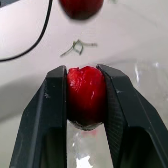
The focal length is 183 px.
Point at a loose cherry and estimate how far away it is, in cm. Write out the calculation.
Position in the image: (85, 93)
Opposite edges: (86, 66), (86, 130)
Apparent size = 130 − 66 = 64 px
Real size ≈ 2.8 cm
Depth = focal length × real size / apparent size = 183 × 2.8 / 64 = 8.0 cm
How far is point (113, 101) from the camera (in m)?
0.070
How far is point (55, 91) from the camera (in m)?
0.070
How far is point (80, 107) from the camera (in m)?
0.075
